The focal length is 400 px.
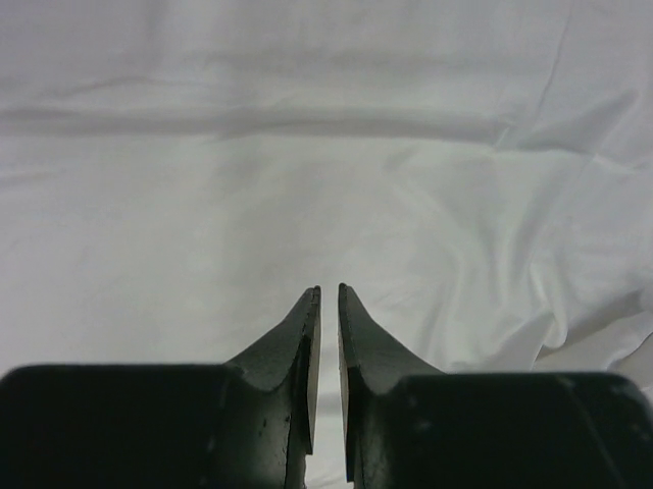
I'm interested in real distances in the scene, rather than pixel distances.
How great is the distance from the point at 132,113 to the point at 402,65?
0.421 feet

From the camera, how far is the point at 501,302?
0.31 m

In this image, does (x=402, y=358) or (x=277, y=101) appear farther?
(x=277, y=101)

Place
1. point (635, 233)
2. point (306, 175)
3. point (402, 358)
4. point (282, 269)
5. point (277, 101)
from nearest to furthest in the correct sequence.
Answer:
1. point (402, 358)
2. point (277, 101)
3. point (306, 175)
4. point (282, 269)
5. point (635, 233)

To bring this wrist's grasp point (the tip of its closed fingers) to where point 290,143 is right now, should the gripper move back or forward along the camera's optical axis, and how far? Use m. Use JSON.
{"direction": "forward", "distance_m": 0.052}

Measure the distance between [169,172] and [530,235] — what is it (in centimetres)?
23.5

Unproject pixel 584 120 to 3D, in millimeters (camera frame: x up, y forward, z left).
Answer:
(77, 242, -154)

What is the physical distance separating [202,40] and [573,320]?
1.132 feet

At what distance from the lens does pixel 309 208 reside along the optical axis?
0.22m

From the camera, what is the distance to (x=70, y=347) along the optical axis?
228mm

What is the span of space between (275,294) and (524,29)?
20.0 centimetres

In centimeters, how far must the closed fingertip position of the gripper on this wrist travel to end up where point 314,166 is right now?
8.7

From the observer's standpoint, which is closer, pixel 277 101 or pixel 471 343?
pixel 277 101

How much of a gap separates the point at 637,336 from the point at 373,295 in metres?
0.29

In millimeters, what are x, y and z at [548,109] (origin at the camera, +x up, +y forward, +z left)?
(80, 231, -126)

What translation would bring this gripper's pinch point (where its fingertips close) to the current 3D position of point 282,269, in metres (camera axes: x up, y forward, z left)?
(0.005, 0.090, 0.028)

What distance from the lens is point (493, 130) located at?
0.750 ft

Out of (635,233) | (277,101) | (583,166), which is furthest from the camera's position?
(635,233)

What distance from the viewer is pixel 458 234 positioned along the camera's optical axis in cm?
26.2

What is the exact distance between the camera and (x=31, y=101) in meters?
0.16

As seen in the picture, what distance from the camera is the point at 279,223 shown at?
0.22 metres

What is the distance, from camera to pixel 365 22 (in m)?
0.18

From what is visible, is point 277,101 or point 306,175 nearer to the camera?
point 277,101

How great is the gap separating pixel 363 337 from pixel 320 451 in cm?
30.3

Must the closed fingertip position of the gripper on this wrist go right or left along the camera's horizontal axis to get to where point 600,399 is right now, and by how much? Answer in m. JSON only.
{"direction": "right", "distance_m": 0.024}

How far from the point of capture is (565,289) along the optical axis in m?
0.32

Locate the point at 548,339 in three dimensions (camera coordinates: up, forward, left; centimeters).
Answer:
(-8.0, 33.7, -18.3)
